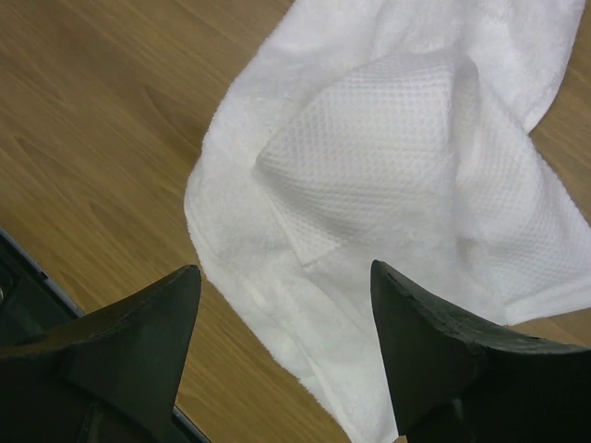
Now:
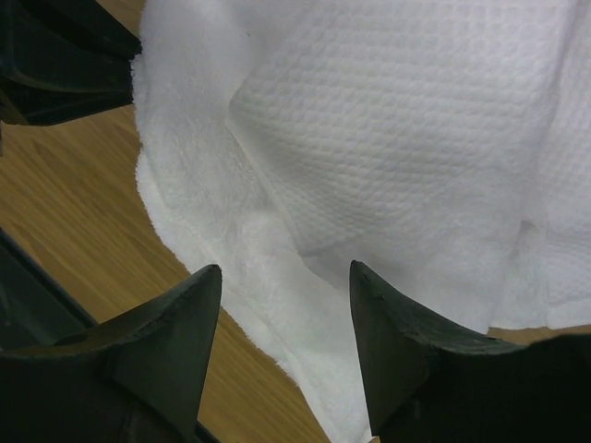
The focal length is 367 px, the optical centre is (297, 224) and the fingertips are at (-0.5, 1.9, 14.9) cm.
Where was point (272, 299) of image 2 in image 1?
[299, 317]
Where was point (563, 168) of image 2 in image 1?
[490, 202]
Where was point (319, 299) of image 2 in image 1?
[332, 313]
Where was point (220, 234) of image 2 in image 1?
[254, 268]
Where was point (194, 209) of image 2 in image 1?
[233, 250]
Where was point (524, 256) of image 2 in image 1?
[476, 267]
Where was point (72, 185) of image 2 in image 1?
[120, 237]
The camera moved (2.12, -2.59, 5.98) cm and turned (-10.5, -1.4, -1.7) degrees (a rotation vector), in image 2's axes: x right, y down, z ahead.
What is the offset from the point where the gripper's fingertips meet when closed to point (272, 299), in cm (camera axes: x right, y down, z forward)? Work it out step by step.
In image 1: (299, 317)
Lens distortion: small
Corrected for the turn = (299, 317) rotated by (10.5, 1.4, 1.7) degrees = (306, 248)
Shift in y = 248 - 299 = -51 px
Pixels from centre = 248 - 224 = 24 px
Depth = (focal length * move down - pixels from centre * move ahead) / shift = (367 * (-2.59) - 24 * 5.98) / (-51) = (-950.53 - 143.52) / (-51) = -1094.05 / (-51) = 21.5 cm
Right of the camera = (x - centre x) * depth / focal length = (272 - 297) * 21.5 / 367 = -1.5 cm
Down from the camera = (y - centre y) * depth / focal length = (299 - 224) * 21.5 / 367 = 4.4 cm
Offset = (right, down, depth) - fingertips = (-1.5, 4.4, 21.5) - (-0.5, 1.9, 14.9) = (-1.0, 2.5, 6.6) cm
Would closing now pinch that exact spot? no
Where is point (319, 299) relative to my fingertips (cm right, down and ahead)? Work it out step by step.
In image 1: (332, 313)
Lens distortion: small
Corrected for the turn = (332, 313) rotated by (10.5, 1.4, 1.7) degrees = (338, 245)
Shift in y = 245 - 299 = -54 px
Pixels from centre = 245 - 224 = 21 px
Depth = (focal length * move down - pixels from centre * move ahead) / shift = (367 * (-2.59) - 21 * 5.98) / (-54) = (-950.53 - 125.58) / (-54) = -1076.11 / (-54) = 19.9 cm
Right of the camera = (x - centre x) * depth / focal length = (319 - 297) * 19.9 / 367 = 1.2 cm
Down from the camera = (y - centre y) * depth / focal length = (299 - 224) * 19.9 / 367 = 4.1 cm
Offset = (right, down, depth) - fingertips = (1.2, 4.1, 19.9) - (-0.5, 1.9, 14.9) = (1.7, 2.2, 5.0) cm
Would closing now pinch that exact spot? no
